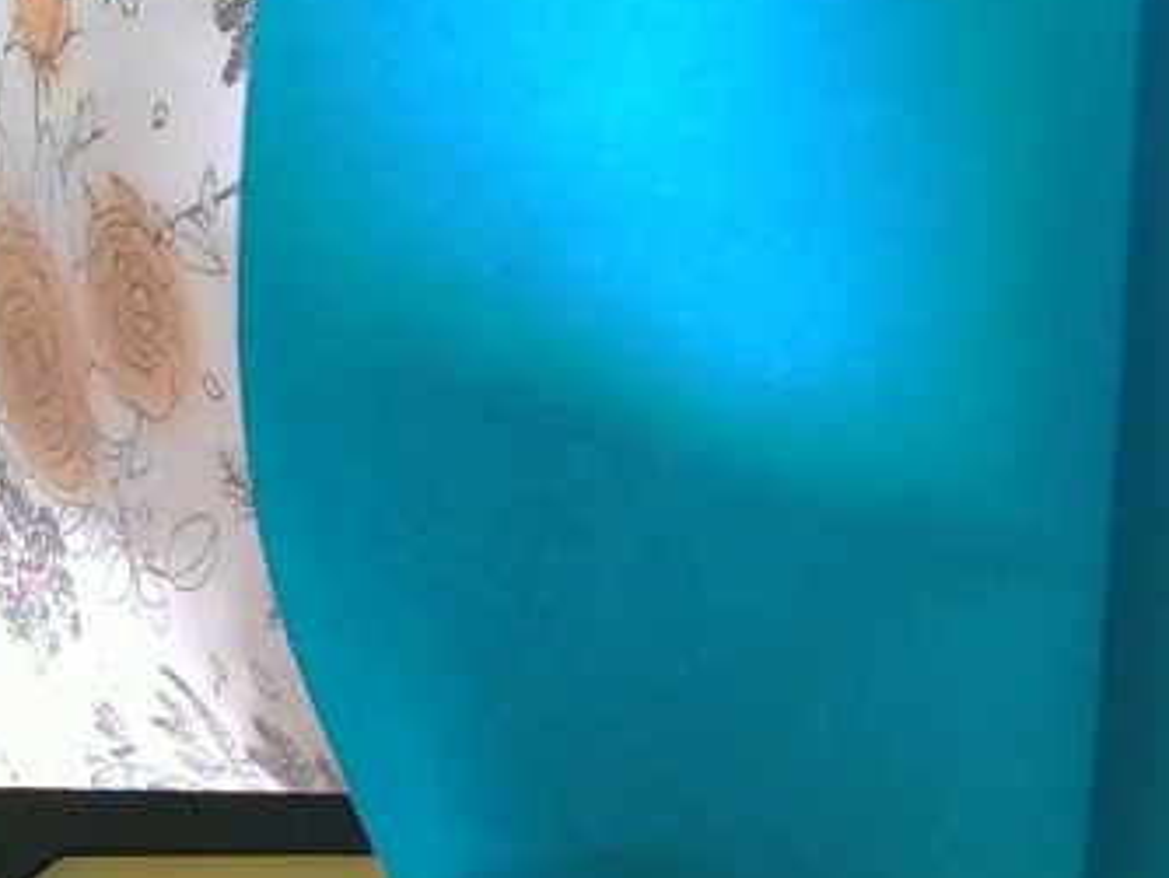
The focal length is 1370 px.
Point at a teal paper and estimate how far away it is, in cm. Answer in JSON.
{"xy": [691, 113], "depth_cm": 7.4}
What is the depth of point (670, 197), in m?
0.076
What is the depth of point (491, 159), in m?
0.076
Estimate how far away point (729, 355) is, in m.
0.078
